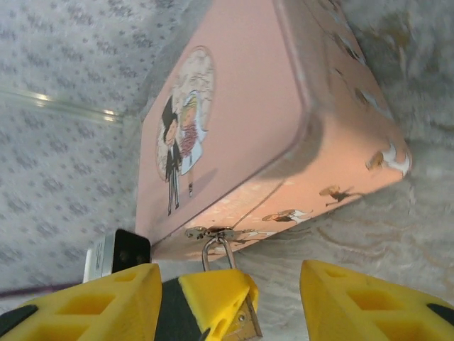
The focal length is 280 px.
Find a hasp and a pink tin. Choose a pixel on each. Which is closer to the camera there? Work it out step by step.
Hasp: at (213, 234), depth ≈ 19.9 cm
Pink tin: at (234, 128), depth ≈ 16.2 cm
Depths: 16.2 < 19.9
Closer to the camera: pink tin
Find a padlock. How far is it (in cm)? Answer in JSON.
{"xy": [245, 321], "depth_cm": 16.1}
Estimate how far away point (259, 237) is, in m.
0.230
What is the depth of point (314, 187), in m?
0.151
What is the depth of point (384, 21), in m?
0.192
